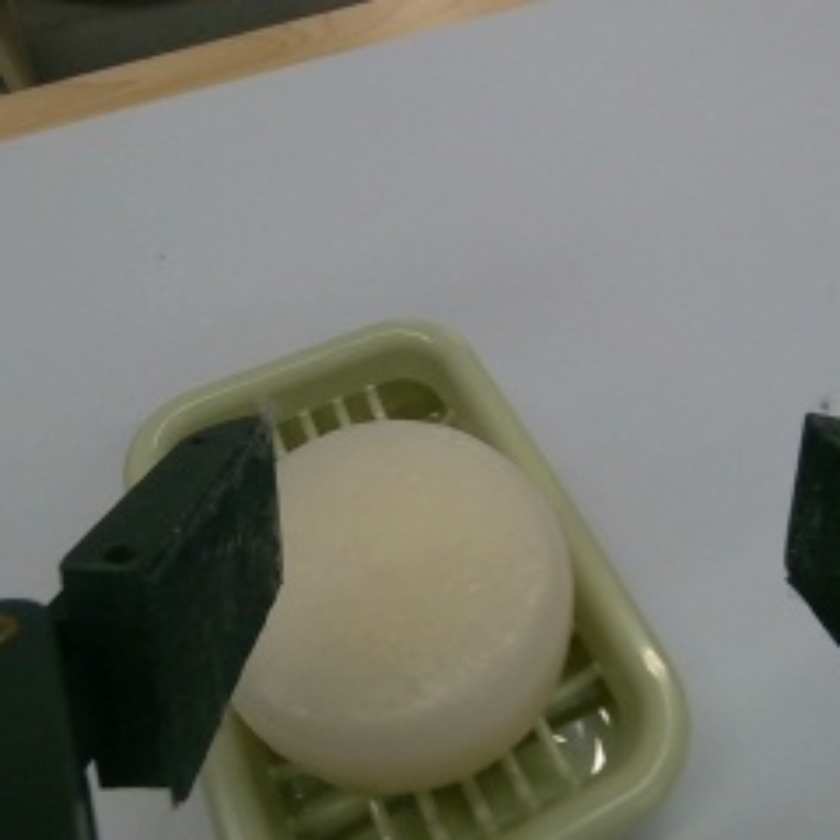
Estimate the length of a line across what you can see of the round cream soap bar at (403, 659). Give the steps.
Actual size ≈ 6.7 cm
Opposite edges: (378, 792), (447, 427)
Apparent size = sqrt((447 - 378)^2 + (792 - 427)^2) = 371 px
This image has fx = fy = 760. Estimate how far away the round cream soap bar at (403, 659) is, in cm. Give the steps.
Distance from the camera = focal length * actual size / apparent size = 760 * 6.7 / 371 = 13.7 cm
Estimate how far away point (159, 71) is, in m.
0.318
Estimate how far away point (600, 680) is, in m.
0.151
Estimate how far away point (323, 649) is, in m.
0.127
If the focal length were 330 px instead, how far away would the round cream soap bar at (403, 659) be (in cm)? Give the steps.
Distance from the camera = focal length * actual size / apparent size = 330 * 6.7 / 371 = 6.0 cm
